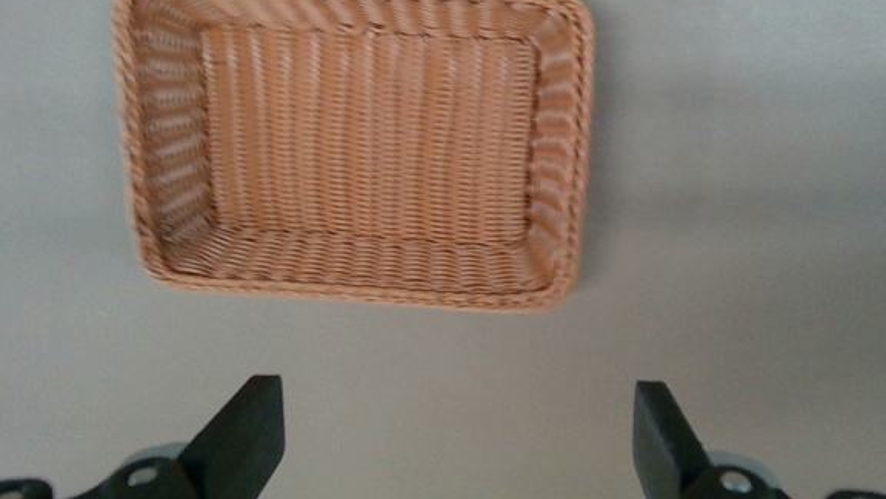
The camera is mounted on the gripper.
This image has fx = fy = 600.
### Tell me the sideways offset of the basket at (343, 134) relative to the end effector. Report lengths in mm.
That's 118 mm left.

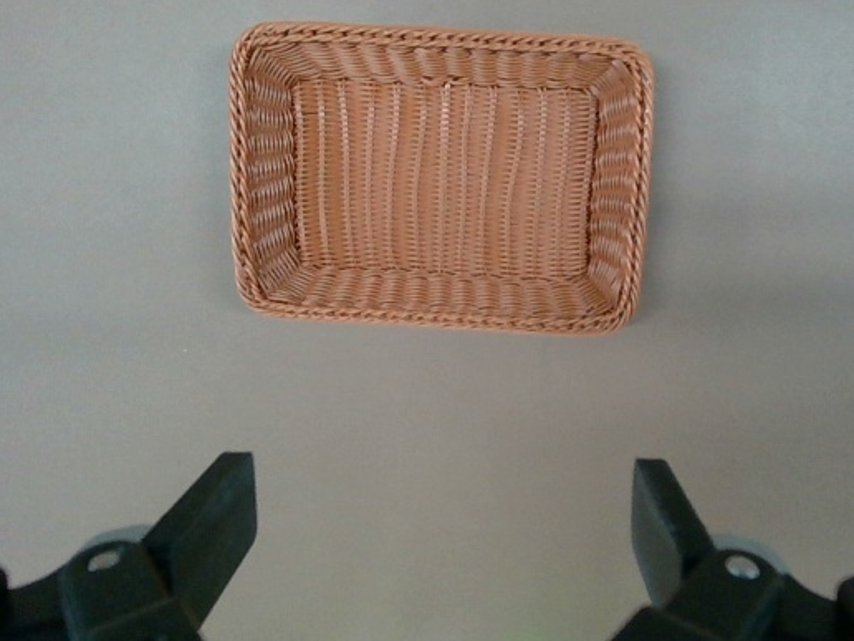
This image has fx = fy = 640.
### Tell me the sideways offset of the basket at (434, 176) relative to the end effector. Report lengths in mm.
That's 37 mm left.

